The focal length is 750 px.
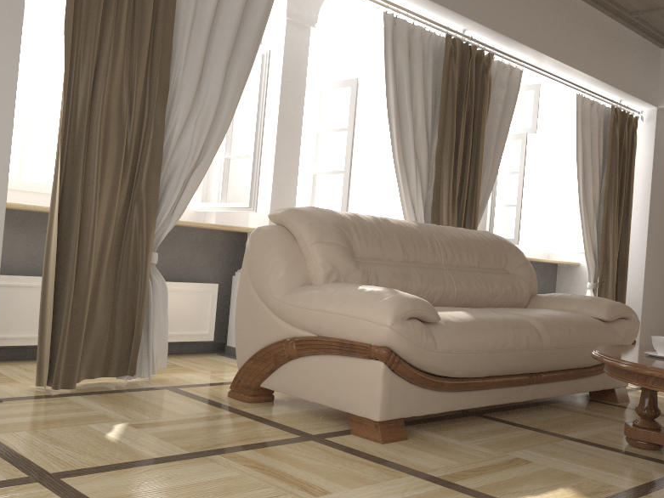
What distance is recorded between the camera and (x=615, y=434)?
327 centimetres

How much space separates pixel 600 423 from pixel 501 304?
89 cm

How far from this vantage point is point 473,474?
2.47 m

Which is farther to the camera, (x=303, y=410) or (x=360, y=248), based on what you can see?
(x=360, y=248)

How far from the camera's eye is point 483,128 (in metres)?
5.24

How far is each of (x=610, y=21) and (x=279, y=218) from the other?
4.16m

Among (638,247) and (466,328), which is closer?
(466,328)

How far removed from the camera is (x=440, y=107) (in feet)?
16.3

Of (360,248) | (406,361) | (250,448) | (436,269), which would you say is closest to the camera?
(250,448)

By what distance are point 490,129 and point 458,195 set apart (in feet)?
2.10

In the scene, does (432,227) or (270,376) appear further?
(432,227)

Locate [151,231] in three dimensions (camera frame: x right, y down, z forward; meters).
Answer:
(-0.84, -0.08, 3.53)

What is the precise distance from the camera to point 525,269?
4382 mm

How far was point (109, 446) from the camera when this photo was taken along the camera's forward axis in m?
2.46

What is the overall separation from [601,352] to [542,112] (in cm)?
505

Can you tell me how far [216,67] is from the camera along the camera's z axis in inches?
150

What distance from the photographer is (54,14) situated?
13.3 ft

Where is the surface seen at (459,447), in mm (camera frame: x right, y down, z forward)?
(477, 742, 2820)

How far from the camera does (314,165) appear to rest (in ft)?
16.2

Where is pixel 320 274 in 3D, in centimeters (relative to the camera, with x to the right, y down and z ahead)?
(-5, 11, 328)

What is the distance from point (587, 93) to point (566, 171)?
1349mm

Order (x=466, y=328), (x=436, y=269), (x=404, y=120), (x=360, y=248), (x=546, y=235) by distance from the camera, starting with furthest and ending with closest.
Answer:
1. (x=546, y=235)
2. (x=404, y=120)
3. (x=436, y=269)
4. (x=360, y=248)
5. (x=466, y=328)

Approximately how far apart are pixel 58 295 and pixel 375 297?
140 cm
